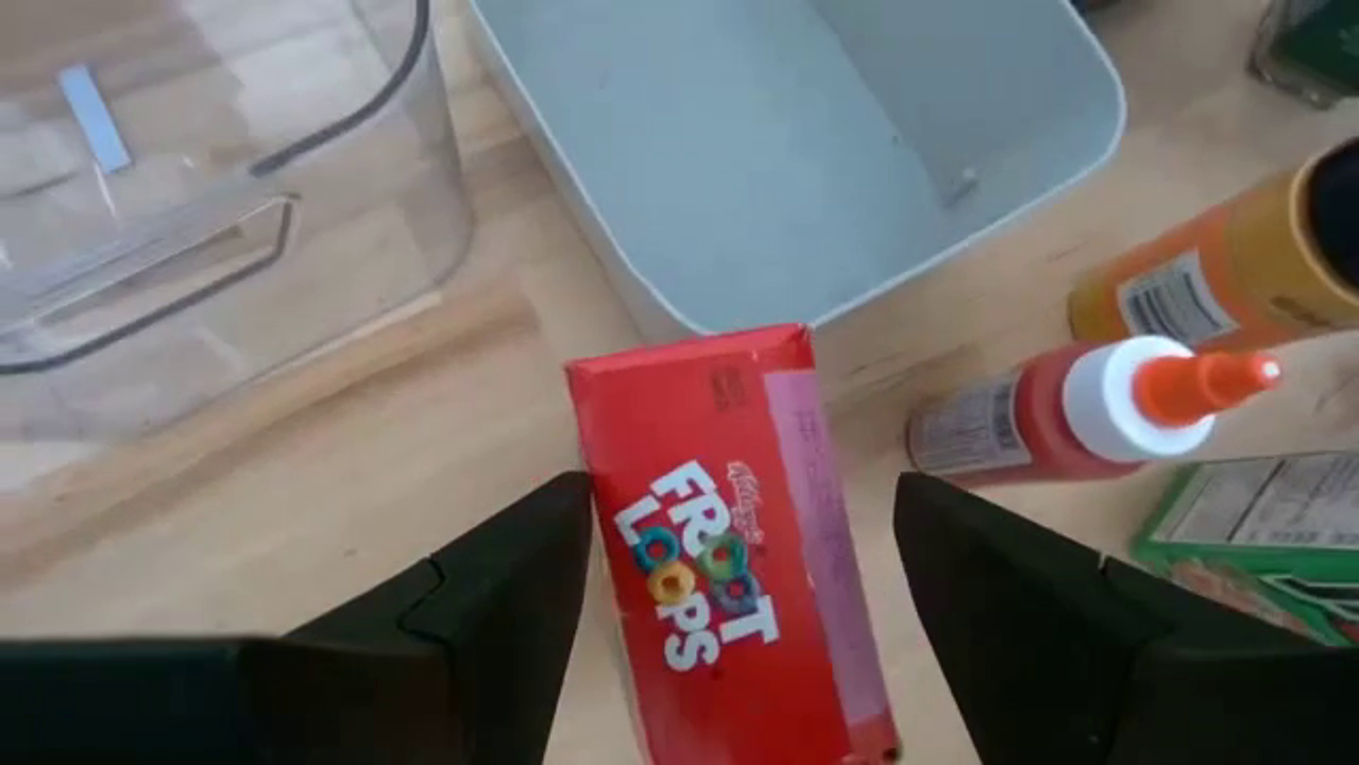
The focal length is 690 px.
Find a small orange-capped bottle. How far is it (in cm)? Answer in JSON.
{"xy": [1107, 406], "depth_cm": 15.0}
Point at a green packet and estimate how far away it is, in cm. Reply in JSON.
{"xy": [1247, 538], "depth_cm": 19.9}
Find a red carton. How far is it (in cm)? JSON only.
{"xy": [706, 436], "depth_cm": 9.9}
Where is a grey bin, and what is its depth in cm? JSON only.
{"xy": [795, 145], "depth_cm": 25.5}
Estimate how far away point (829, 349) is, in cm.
24.4
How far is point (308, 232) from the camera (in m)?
0.23
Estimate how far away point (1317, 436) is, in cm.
26.2
